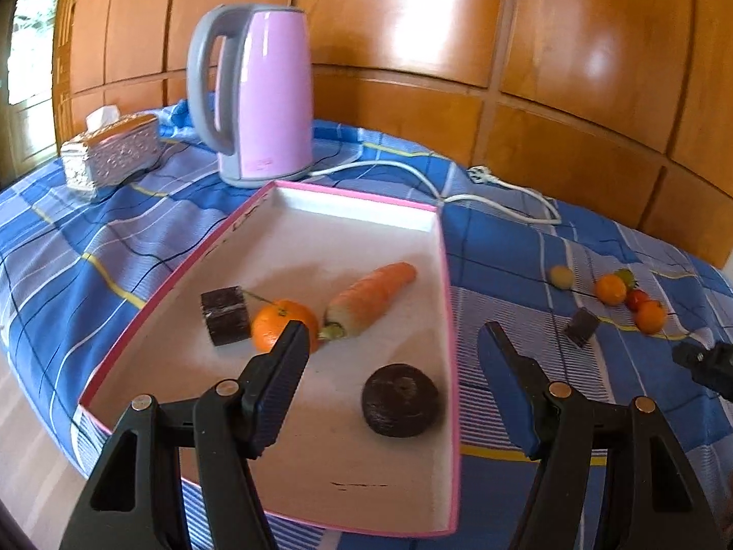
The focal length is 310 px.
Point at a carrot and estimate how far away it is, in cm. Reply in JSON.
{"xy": [362, 304], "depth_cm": 19.5}
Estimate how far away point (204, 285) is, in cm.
20.6
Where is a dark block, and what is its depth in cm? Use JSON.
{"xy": [226, 315], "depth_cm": 15.8}
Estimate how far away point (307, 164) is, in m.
0.420
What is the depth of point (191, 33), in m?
0.494
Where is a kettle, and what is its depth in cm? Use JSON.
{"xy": [260, 124], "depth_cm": 34.3}
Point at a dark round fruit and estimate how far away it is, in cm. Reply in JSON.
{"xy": [399, 399], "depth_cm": 14.3}
